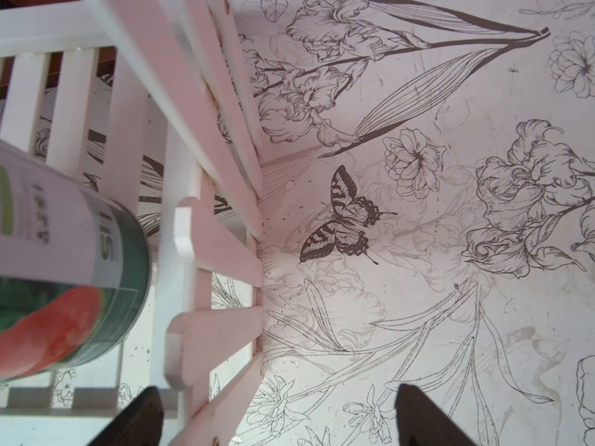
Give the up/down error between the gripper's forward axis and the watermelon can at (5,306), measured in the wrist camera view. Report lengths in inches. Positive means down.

-1.6

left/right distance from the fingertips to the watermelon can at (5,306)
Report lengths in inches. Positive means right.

-2.6

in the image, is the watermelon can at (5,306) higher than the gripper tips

yes

